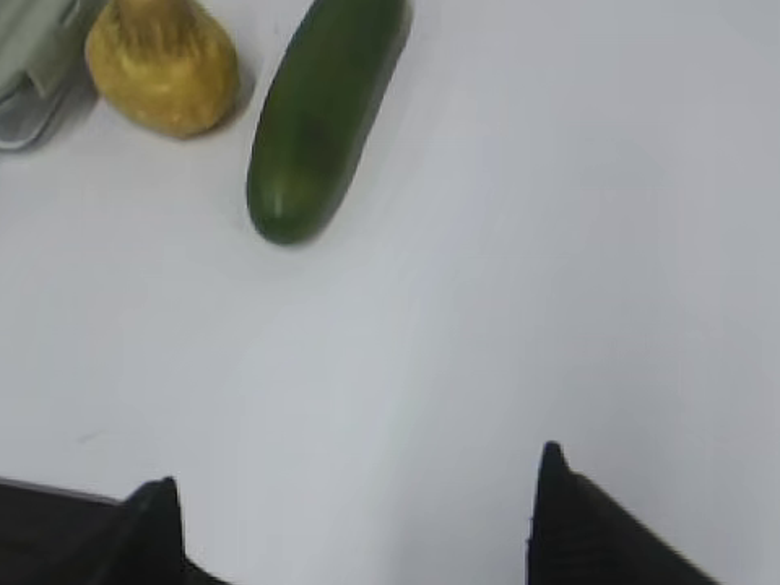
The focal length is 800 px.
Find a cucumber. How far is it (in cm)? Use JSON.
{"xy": [335, 72], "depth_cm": 38.2}
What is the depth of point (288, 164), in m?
0.355
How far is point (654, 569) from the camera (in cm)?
9.0
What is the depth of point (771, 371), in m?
0.338
